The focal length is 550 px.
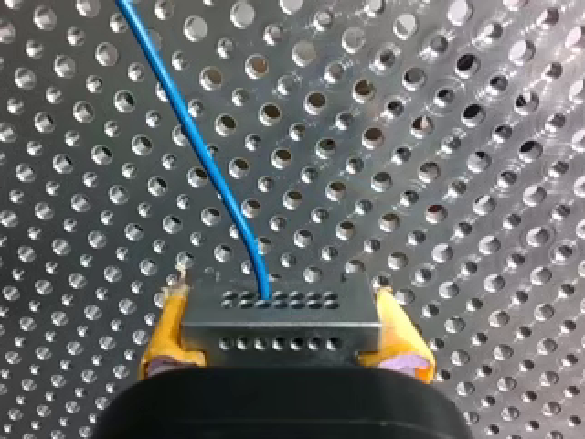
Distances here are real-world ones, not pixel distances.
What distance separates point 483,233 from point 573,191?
0.04m

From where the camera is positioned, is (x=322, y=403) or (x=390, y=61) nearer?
(x=322, y=403)

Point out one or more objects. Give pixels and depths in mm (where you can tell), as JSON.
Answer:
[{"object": "blue cable", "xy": [202, 149]}, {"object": "small dark connector", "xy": [284, 331], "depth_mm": 108}]

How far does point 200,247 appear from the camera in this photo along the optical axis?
0.27 meters

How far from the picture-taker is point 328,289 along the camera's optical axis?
119 millimetres

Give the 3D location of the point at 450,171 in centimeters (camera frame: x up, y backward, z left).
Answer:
(2.1, -23.8, -6.7)

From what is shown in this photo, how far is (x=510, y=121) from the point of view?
0.23 m

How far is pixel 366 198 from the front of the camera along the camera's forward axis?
24.7cm

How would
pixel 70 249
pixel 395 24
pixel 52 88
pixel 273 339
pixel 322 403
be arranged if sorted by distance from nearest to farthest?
pixel 322 403, pixel 273 339, pixel 395 24, pixel 52 88, pixel 70 249

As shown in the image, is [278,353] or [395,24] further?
[395,24]

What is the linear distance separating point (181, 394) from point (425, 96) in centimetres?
18.0

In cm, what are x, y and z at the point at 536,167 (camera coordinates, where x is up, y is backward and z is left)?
(2.2, -23.4, -10.1)

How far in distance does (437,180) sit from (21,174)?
0.631 ft

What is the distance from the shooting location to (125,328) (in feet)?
0.95

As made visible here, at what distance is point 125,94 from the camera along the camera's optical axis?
9.38 inches

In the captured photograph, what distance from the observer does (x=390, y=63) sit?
22.3 cm

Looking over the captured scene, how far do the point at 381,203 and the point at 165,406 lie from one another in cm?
18.4

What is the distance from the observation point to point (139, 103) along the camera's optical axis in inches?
9.36
